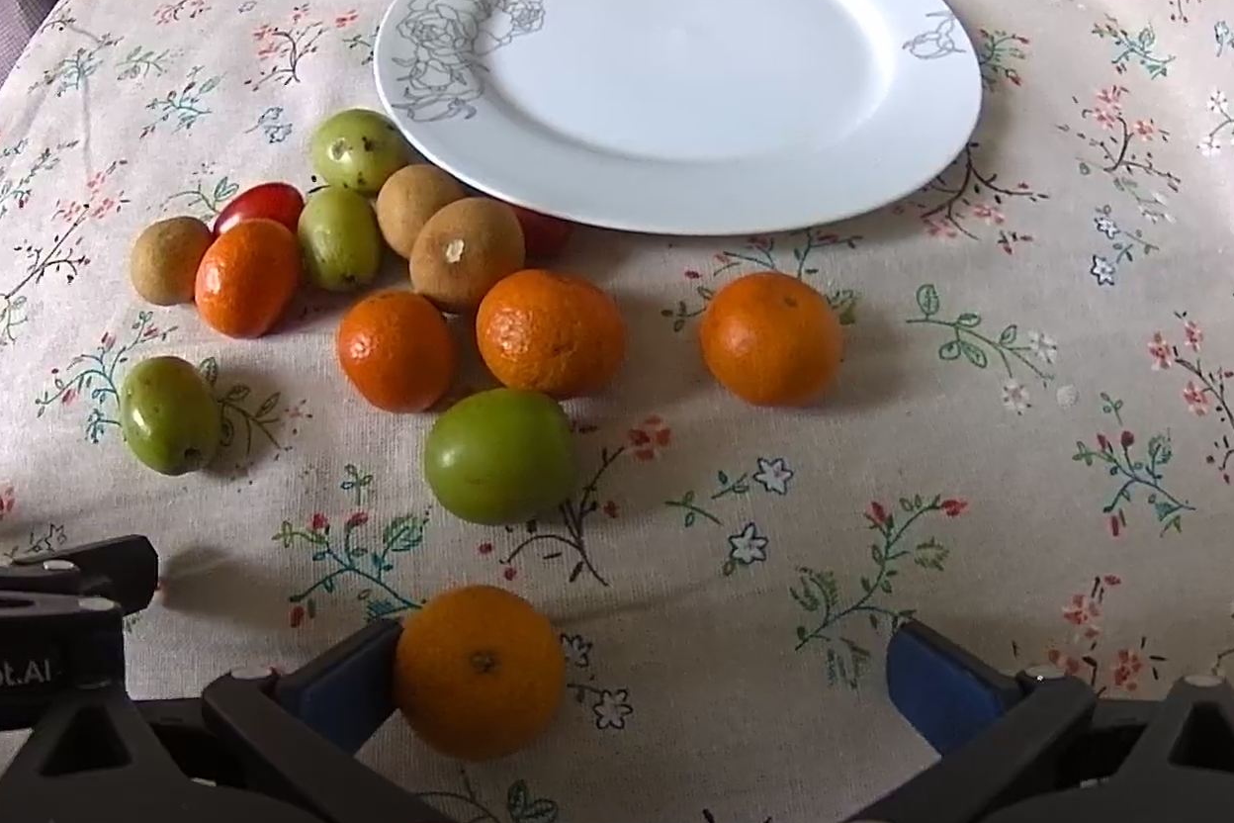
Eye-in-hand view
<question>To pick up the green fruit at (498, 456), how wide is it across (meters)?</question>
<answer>0.032 meters</answer>
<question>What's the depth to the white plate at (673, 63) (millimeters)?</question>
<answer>220 millimeters</answer>
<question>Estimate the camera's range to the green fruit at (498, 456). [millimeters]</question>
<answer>147 millimeters</answer>
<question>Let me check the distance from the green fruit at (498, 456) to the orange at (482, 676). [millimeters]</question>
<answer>48 millimeters</answer>
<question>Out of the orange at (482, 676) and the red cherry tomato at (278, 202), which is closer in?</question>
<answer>the orange</answer>
